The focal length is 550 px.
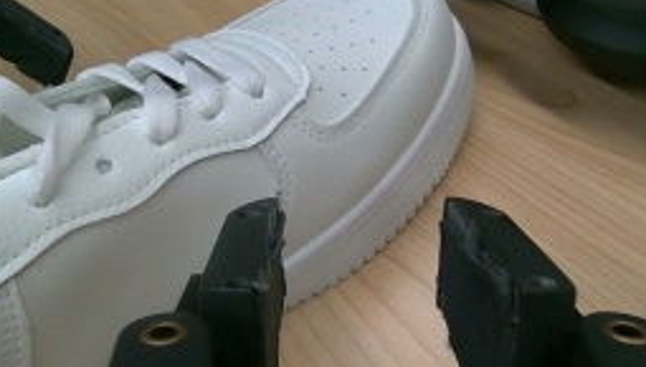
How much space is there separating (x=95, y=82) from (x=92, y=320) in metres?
0.067

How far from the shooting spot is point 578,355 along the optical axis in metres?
0.070

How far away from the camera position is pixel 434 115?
0.616ft

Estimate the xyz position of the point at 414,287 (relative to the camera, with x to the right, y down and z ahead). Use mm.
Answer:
(31, 35, 185)

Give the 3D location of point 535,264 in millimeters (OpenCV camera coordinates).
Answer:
(30, 12, 78)

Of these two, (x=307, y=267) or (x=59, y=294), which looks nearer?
(x=59, y=294)

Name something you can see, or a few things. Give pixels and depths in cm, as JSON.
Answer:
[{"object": "sneaker", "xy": [165, 178], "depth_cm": 13.5}]

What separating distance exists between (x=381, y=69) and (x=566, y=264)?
0.086 meters

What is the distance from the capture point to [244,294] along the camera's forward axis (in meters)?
0.072

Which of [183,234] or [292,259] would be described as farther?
[292,259]

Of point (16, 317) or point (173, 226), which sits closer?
point (16, 317)

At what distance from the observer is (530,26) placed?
0.249 metres

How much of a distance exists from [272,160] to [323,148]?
0.055ft

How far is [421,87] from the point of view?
0.181 meters

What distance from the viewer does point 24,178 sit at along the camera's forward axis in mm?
119

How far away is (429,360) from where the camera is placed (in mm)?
168

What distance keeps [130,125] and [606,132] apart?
16.7 cm

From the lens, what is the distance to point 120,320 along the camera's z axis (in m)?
0.127
